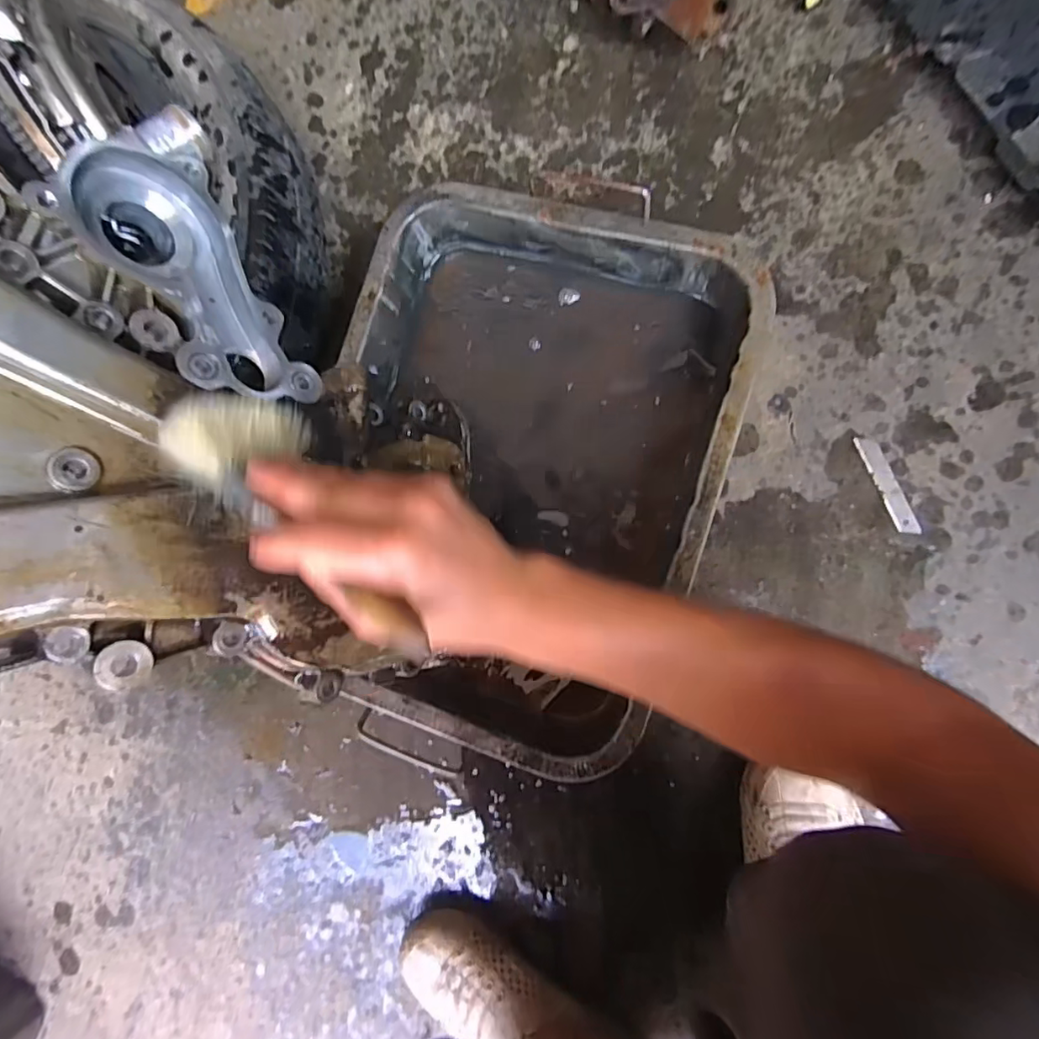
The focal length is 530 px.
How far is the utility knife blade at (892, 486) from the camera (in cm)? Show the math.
Endpoints: (862, 437), (912, 535)
Actual size ≈ 10.7 cm
Apparent size = √((912 - 862)² + (535 - 437)²) = 110 px
Distance from the camera = focal length × actual size / apparent size = 530 × 10.7 / 110 = 51.6 cm
